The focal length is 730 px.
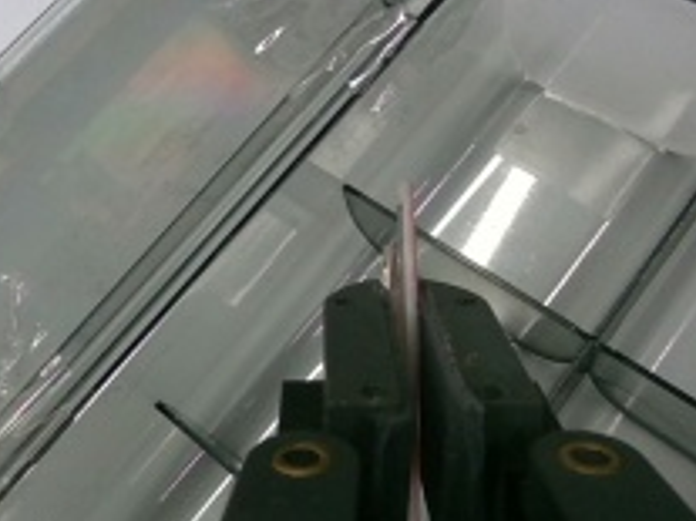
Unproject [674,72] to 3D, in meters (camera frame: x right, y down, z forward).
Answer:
(0.069, -0.040, 0.156)

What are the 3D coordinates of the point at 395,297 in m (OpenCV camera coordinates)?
(0.007, 0.005, 0.106)

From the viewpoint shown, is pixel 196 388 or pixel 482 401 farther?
pixel 196 388

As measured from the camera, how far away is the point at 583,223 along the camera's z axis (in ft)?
0.562

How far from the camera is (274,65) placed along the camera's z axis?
0.165 metres

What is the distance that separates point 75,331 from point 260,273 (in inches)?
1.53

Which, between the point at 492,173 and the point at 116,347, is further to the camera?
the point at 492,173

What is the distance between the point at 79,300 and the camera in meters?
0.145

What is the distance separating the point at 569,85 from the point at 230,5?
9.1cm

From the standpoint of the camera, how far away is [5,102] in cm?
21.5

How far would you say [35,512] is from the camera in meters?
0.130

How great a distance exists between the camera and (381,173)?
6.74 inches

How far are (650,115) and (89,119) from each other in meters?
0.146

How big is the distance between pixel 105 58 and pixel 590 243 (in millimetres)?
145

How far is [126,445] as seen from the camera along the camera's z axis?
0.473 feet

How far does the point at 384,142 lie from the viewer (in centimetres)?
16.4

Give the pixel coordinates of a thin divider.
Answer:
[408,247]

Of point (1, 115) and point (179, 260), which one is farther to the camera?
point (1, 115)
